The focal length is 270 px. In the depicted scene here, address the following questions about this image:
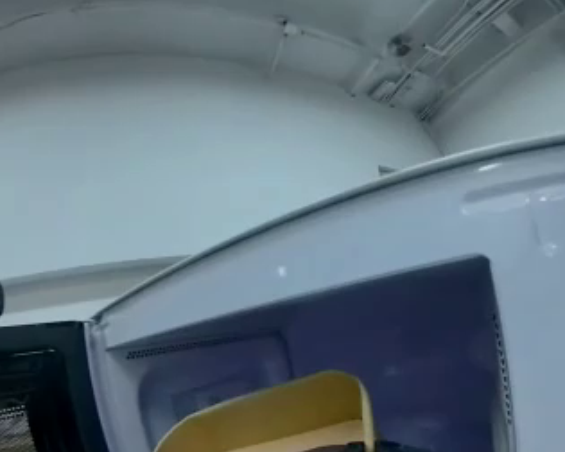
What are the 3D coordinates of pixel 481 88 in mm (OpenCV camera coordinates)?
(1869, -1563, 2255)

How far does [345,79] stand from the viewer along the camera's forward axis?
2572mm

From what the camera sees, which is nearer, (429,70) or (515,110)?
(515,110)

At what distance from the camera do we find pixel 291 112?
2.282 metres

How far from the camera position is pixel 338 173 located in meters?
2.209

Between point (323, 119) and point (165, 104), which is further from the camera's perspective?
point (323, 119)

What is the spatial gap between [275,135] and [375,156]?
92.1 centimetres

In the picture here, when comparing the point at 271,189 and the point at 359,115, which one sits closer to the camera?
the point at 271,189

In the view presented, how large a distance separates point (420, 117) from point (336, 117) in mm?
1210

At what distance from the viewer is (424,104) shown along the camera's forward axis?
9.116 ft

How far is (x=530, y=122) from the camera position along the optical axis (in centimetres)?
175.8

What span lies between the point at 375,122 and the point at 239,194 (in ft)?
5.153

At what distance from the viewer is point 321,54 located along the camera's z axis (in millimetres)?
2331

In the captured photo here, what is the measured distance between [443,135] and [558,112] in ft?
4.311

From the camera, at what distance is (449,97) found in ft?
8.548

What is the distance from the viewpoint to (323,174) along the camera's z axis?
2161 millimetres

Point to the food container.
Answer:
[246,425]

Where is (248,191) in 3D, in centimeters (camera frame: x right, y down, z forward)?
(-22.9, -23.5, 192.8)
